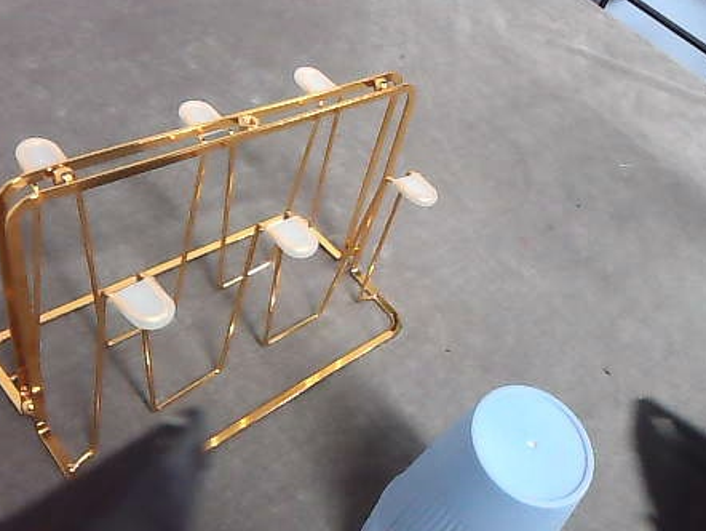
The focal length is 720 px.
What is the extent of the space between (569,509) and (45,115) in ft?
1.569

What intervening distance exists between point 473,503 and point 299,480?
0.152 metres

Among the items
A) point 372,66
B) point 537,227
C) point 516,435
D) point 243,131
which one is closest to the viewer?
point 516,435

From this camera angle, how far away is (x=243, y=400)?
460 mm

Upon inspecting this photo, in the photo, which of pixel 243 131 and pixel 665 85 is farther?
pixel 665 85

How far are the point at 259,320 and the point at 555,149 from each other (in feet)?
1.270

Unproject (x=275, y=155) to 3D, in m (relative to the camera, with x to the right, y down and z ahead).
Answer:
(-0.064, -0.092, 0.615)

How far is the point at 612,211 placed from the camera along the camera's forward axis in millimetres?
683

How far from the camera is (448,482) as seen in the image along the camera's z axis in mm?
321

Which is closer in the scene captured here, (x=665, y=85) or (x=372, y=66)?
(x=372, y=66)

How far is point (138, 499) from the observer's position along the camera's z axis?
0.102m

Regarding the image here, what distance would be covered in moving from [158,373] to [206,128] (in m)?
0.176

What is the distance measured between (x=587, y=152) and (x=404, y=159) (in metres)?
0.216

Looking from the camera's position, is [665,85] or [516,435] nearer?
[516,435]

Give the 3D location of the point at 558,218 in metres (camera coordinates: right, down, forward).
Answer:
(0.190, -0.044, 0.657)

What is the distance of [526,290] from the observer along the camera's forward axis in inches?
23.00

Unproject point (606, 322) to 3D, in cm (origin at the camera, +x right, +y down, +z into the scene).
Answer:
(20.8, 4.7, 58.3)

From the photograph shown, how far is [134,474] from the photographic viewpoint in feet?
0.332

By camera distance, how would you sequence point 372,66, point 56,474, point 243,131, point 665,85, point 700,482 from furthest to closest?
point 665,85 > point 372,66 > point 56,474 > point 243,131 > point 700,482

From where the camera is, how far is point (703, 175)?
0.769 meters

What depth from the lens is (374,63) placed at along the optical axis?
74.6 centimetres

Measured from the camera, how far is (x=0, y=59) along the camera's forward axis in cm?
60.6

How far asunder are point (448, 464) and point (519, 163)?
436mm
